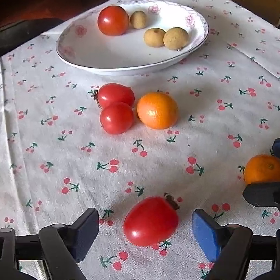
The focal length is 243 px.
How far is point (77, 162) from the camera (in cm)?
19.9
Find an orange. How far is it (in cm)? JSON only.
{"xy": [157, 110], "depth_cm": 19.0}
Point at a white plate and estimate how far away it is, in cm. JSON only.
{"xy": [82, 53], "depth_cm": 27.4}
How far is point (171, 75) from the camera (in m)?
0.25
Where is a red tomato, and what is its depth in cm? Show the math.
Location: (150, 220)
Endpoints: (139, 202), (164, 240)
Span in the image = sqrt((164 - 139)^2 + (240 - 202)^2) = 45 px
Real span: about 2.8 cm
Distance = focal length * real span / span in the image = 243 * 2.8 / 45 = 15.1 cm
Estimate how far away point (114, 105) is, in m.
0.20
